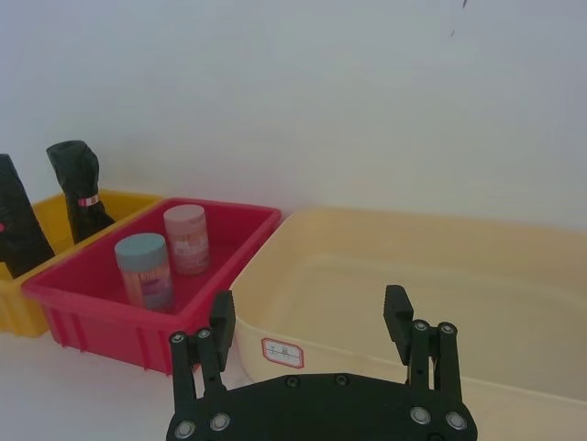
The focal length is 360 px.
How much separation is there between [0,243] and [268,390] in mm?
415

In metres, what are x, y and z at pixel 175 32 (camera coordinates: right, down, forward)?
(-0.148, -0.233, 0.444)

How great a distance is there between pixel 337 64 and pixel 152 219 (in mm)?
306

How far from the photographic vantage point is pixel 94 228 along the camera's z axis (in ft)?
1.576

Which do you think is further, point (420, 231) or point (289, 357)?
point (420, 231)

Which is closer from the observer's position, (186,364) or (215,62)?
(186,364)

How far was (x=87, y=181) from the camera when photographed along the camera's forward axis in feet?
1.498

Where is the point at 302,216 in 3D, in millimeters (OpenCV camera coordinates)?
(9, -5, 457)

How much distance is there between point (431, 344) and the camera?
145 millimetres

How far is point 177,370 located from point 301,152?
0.359 metres

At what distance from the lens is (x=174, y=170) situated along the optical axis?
20.71 inches

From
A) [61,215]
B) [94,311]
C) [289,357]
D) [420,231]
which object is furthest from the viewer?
[61,215]

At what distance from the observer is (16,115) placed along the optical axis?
0.571 meters

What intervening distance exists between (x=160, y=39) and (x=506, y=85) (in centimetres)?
40.8

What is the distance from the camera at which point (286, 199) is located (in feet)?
1.613

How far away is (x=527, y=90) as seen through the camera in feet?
1.194

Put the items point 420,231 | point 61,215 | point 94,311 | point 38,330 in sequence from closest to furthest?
point 94,311
point 38,330
point 420,231
point 61,215

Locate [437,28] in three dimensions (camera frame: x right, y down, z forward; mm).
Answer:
(146, -196, 365)

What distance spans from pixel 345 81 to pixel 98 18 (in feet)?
1.099

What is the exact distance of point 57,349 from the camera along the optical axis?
34.7cm

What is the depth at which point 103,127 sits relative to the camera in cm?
53.3

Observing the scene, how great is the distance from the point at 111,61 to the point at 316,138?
303 millimetres

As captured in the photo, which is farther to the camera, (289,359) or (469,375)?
(469,375)
